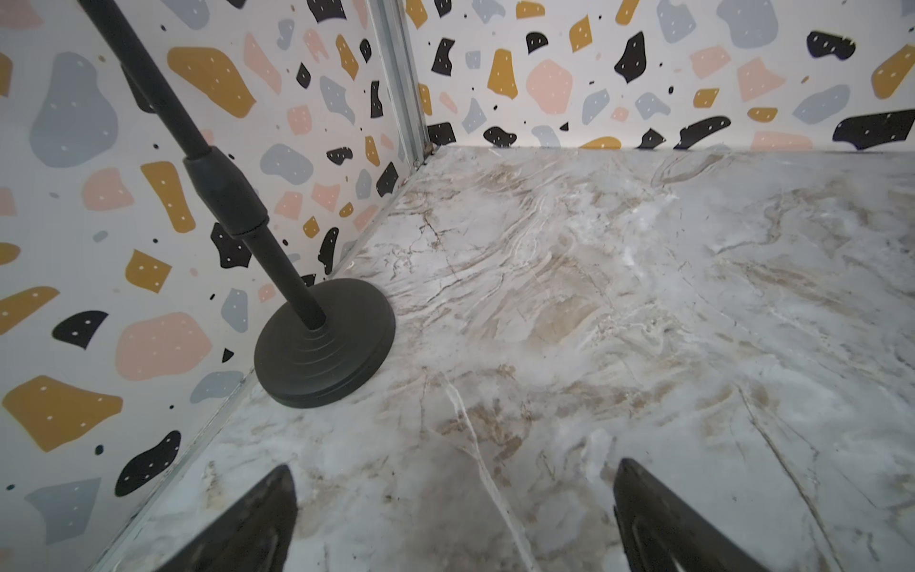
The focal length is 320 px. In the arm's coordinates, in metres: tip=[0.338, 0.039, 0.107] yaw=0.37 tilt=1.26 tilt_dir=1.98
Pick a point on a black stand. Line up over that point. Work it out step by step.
Black stand: pixel (325, 340)
Going straight down, the gripper lands at: (478, 548)
Error right in the picture ≈ -0.107 m
Error up in the picture ≈ 0.121 m
Picture right, in the arm's axes = (cos(yaw), sin(yaw)) = (cos(0.37), sin(0.37)) = (0.932, 0.362)
Picture up, in the arm's axes = (-sin(yaw), cos(yaw)) = (-0.362, 0.932)
Move = error right * picture right + error up * picture up = -0.107 * (0.932, 0.362) + 0.121 * (-0.362, 0.932) = (-0.144, 0.074) m
New position = tip + move = (0.338, 0.039) + (-0.144, 0.074) = (0.194, 0.113) m
Length of the move = sqrt((-0.144)^2 + 0.074^2) = 0.162 m
Lined up to begin with (within 0.02 m)? 0.162 >= 0.02, so no
